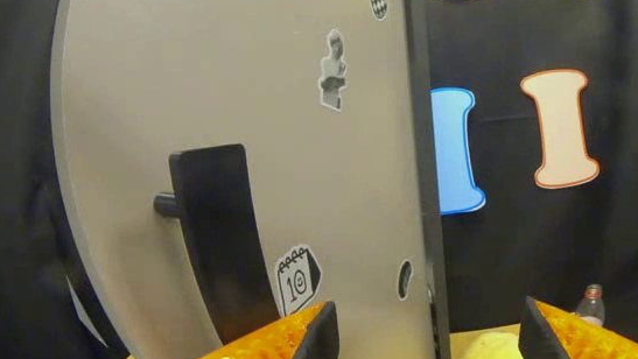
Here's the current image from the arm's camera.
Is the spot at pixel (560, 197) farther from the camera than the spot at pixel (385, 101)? yes
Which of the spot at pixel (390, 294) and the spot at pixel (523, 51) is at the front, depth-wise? the spot at pixel (390, 294)
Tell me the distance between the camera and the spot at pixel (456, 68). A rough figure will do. 76 cm
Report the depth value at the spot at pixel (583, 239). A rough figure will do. 74 cm
